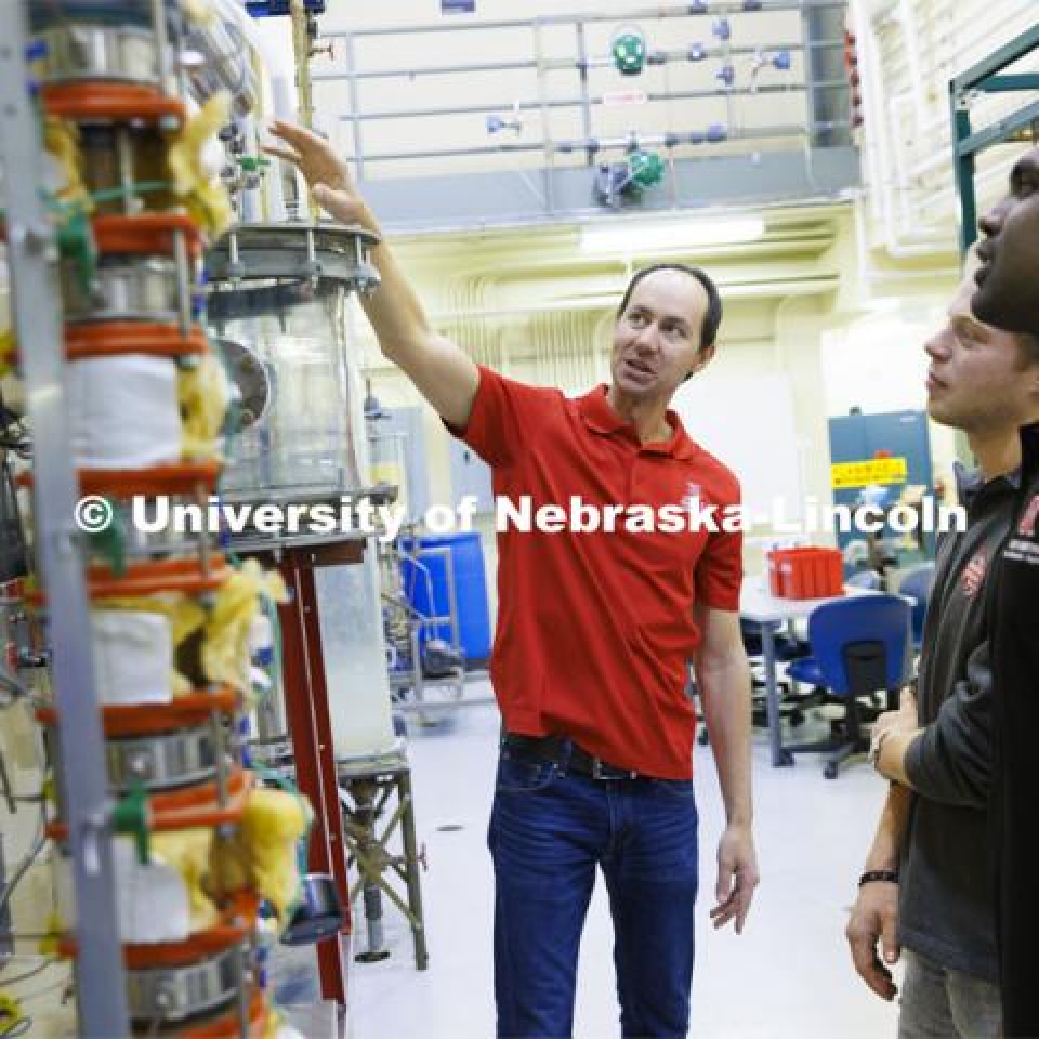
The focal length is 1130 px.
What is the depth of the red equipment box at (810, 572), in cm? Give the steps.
Edge pixels: (768, 572), (843, 572)
True span ≈ 37.0 cm
Span in pixels = 843 − 768 = 75 px
Depth = focal length × true span / span in pixels = 1130 × 37.0 / 75 = 557.5 cm
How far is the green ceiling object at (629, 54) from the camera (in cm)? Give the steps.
Edge pixels: (629, 31), (629, 76)
True span ≈ 26.1 cm
Span in pixels = 76 − 31 = 45 px
Depth = focal length × true span / span in pixels = 1130 × 26.1 / 45 = 655.4 cm
